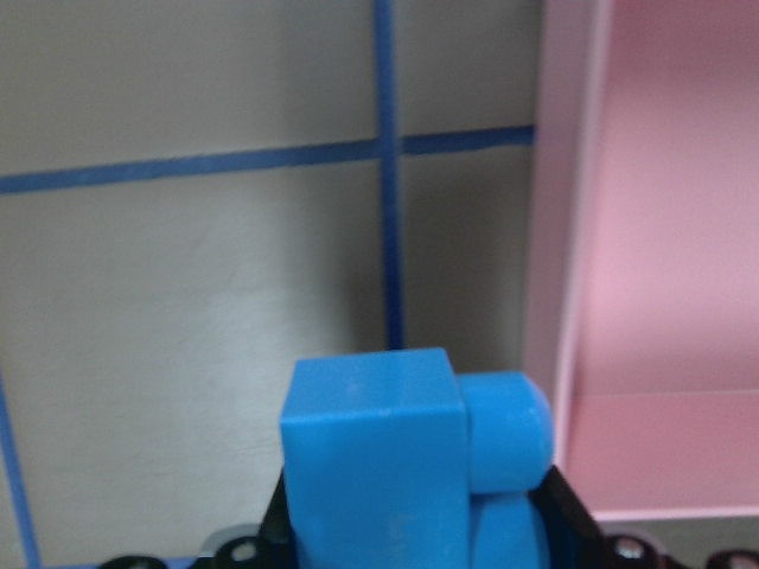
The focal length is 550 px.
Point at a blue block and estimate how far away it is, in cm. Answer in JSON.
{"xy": [372, 423], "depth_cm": 11.3}
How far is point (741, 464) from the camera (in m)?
0.272
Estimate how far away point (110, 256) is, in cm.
31.1
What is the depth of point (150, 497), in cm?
33.9
